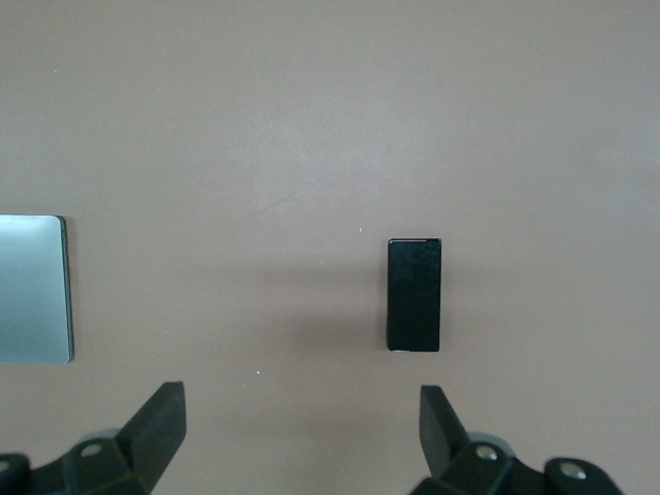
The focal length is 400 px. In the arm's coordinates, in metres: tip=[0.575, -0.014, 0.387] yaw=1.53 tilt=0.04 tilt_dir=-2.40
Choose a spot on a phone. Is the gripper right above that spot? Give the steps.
Phone: at (414, 258)
Going straight down, the gripper lands at: (330, 267)
Offset right in the image ≈ 0.114 m
Offset up in the image ≈ 0.013 m
Image right, in the arm's axes = (cos(yaw), sin(yaw)) = (cos(1.53), sin(1.53)) = (0.041, 0.999)
Image up, in the arm's axes = (-sin(yaw), cos(yaw)) = (-0.999, 0.041)
Move = offset right × image right + offset up × image up = 0.114 × (0.041, 0.999) + 0.013 × (-0.999, 0.041) = (-0.008, 0.114) m
Goal = tip + move = (0.575, -0.014) + (-0.008, 0.114) = (0.567, 0.100) m
Length of the move = √((-0.008)² + 0.114²) = 0.114 m
Lined up (within 0.02 m)? 0.114 ≥ 0.02, so no
